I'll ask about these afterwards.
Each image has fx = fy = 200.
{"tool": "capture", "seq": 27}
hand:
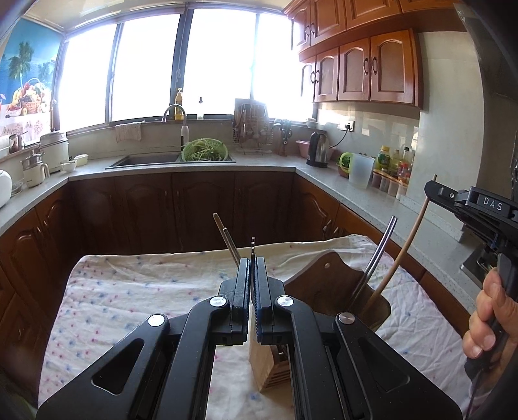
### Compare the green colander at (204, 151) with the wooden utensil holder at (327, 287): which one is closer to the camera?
the wooden utensil holder

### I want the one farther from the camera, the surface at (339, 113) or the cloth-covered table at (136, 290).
the surface at (339, 113)

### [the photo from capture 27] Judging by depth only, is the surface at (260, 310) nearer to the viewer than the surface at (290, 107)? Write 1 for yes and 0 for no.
1

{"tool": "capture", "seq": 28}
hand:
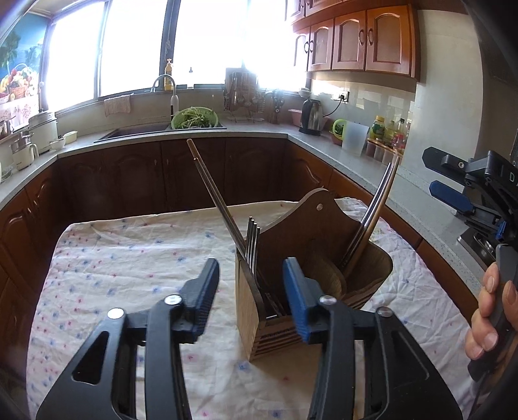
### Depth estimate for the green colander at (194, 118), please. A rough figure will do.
1.1 metres

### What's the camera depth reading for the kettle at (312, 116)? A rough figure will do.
1.1 metres

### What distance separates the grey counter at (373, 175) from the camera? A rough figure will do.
0.6 metres

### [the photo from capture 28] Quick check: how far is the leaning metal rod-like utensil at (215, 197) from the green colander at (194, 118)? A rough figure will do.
1.2 metres

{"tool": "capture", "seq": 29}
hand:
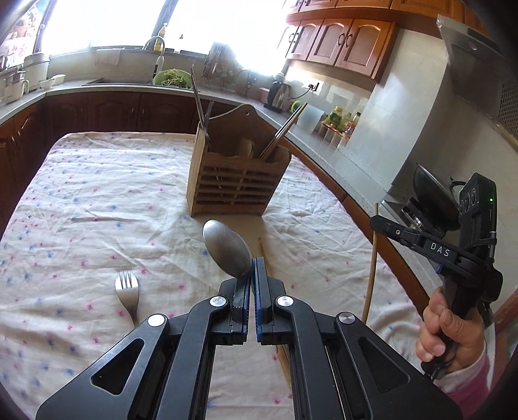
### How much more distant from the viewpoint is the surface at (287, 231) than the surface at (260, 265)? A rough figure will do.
0.3 metres

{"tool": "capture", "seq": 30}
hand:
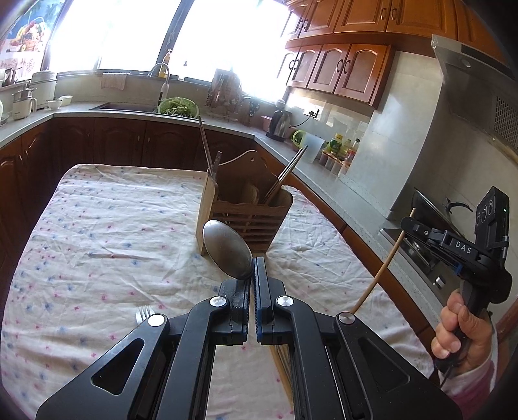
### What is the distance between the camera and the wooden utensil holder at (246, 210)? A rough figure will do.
0.3 metres

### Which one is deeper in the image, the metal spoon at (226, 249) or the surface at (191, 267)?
the surface at (191, 267)

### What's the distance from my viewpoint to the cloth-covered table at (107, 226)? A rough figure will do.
0.3 metres

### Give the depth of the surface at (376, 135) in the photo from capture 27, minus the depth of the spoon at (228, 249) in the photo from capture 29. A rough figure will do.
1.0 metres

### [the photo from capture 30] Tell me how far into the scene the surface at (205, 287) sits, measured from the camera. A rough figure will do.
0.3 metres

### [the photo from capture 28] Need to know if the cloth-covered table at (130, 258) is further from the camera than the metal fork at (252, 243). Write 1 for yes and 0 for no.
1

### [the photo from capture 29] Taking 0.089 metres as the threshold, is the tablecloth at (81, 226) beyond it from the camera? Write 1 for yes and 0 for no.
1

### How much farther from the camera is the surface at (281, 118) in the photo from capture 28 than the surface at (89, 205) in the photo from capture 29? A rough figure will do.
1.2 metres

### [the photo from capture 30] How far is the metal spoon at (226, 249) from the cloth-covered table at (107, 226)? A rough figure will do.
0.3 metres

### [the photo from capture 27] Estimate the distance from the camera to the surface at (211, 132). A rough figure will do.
1.5 metres

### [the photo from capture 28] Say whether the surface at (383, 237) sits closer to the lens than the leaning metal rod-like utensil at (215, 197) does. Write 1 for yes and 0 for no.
0

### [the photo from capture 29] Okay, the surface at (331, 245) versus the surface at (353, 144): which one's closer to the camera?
the surface at (331, 245)

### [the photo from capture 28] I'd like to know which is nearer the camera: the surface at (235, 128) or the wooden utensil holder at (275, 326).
the wooden utensil holder at (275, 326)

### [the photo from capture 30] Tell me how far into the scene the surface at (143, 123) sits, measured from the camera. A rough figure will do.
1.0 metres

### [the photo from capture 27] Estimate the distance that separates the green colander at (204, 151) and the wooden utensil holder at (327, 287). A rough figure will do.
1.2 metres

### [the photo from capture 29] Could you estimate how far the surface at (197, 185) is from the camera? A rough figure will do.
0.3 metres

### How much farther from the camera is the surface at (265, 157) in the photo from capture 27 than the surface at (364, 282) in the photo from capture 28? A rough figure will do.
1.1 metres

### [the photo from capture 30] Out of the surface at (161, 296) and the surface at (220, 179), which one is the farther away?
the surface at (220, 179)

